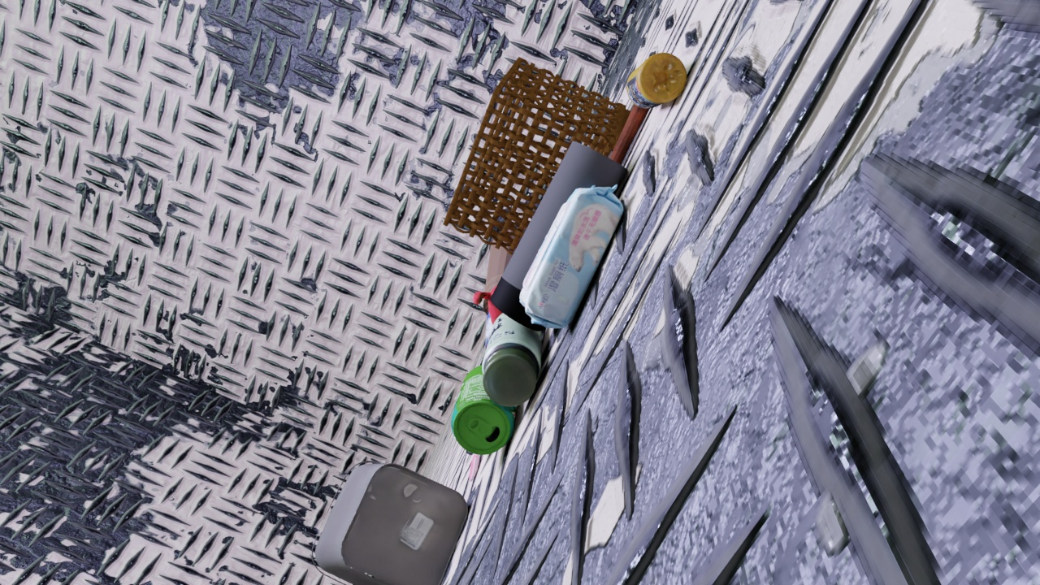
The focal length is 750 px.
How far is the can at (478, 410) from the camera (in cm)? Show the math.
Edge pixels: (481, 366), (481, 455)
Real span parallel to the image plane ~ 12.2 cm
Span in pixels = 455 - 366 = 89 px
Distance = focal length * real span / span in pixels = 750 * 12.2 / 89 = 102.8 cm
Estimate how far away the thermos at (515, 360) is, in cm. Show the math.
Edge pixels: (520, 323), (501, 405)
Real span parallel to the image plane ~ 11.3 cm
Span in pixels = sqrt((520 - 501)**2 + (405 - 323)**2) = 84 px
Distance = focal length * real span / span in pixels = 750 * 11.3 / 84 = 100.9 cm
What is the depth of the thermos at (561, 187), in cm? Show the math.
Edge pixels: (601, 154), (512, 319)
Real span parallel to the image plane ~ 24.9 cm
Span in pixels = sqrt((601 - 512)**2 + (319 - 154)**2) = 187 px
Distance = focal length * real span / span in pixels = 750 * 24.9 / 187 = 99.9 cm
